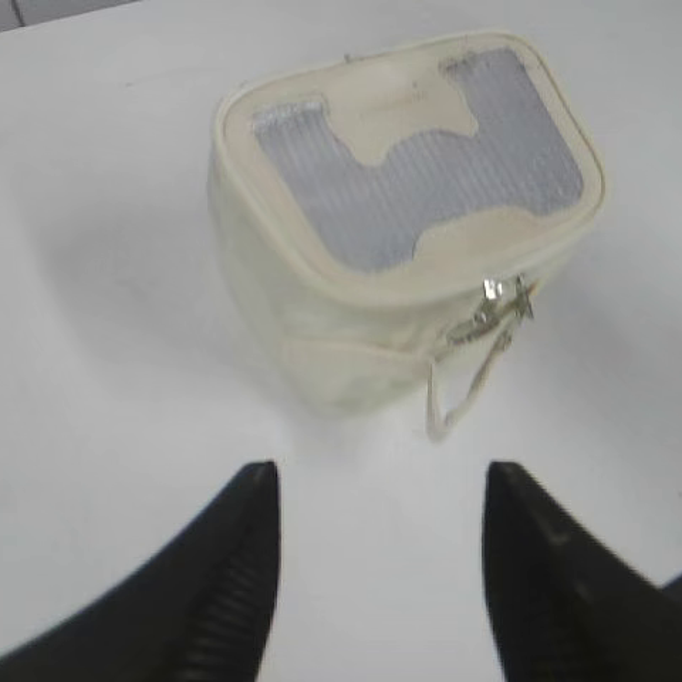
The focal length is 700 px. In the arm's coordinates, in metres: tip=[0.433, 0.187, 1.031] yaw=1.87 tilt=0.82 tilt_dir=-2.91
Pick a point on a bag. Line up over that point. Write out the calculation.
Bag: at (395, 215)
Spot straight below the gripper: (330, 615)
Offset right in the picture ≈ 0.022 m
Offset up in the picture ≈ 0.170 m
Picture right, in the arm's axes = (cos(yaw), sin(yaw)) = (cos(1.87), sin(1.87)) = (-0.295, 0.956)
Picture up, in the arm's axes = (-sin(yaw), cos(yaw)) = (-0.956, -0.295)
Move = offset right × picture right + offset up × picture up = 0.022 × (-0.295, 0.956) + 0.170 × (-0.956, -0.295) = (-0.169, -0.029) m
Goal = tip + move = (0.433, 0.187) + (-0.169, -0.029) = (0.264, 0.158) m
Length of the move = √((-0.169)² + (-0.029)²) = 0.171 m
Already lined up (within 0.02 m)? 0.171 ≥ 0.02, so no
